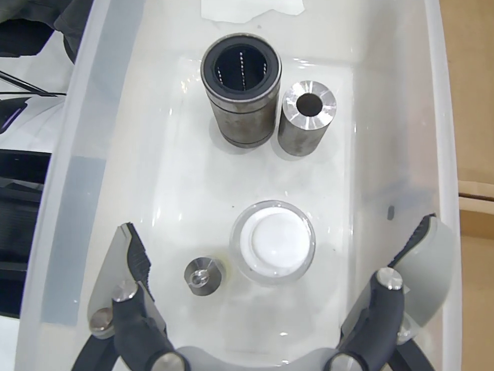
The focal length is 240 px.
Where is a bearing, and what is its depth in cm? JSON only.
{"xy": [241, 95], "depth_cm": 14.7}
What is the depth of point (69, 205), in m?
0.115
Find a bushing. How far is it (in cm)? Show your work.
Location: (306, 124)
Edges: (281, 114), (330, 122)
Size in the image = √((330 − 281)² + (122 − 114)²) = 50 px
Physical size ≈ 3.5 cm
Depth = focal length × physical size ÷ size in the image = 240 × 3.5 ÷ 50 = 16.8 cm
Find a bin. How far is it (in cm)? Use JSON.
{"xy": [438, 117], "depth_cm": 11.8}
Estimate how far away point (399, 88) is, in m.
0.155
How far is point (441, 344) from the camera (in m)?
0.102
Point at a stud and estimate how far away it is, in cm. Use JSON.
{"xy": [200, 275], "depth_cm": 15.3}
